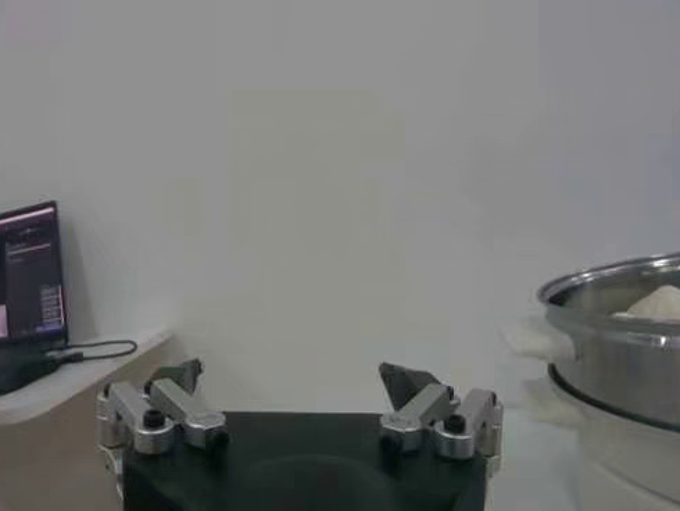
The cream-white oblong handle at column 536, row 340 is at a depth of 15.1in.
